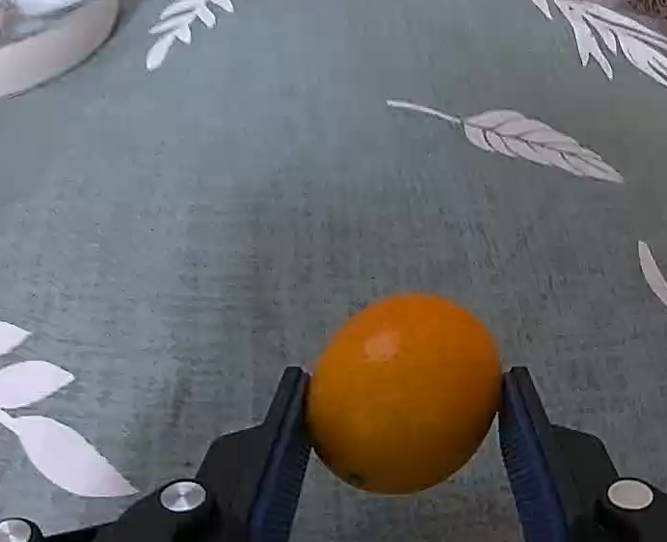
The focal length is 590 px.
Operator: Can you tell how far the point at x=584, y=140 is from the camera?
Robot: Approximately 0.262 m.
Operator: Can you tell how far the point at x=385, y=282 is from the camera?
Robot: Approximately 0.194 m.
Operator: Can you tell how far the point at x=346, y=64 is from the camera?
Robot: Approximately 0.296 m.
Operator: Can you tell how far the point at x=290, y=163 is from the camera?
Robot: Approximately 0.235 m.
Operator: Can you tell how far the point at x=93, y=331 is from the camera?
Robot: Approximately 0.175 m.
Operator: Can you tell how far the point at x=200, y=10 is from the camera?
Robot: Approximately 0.344 m.
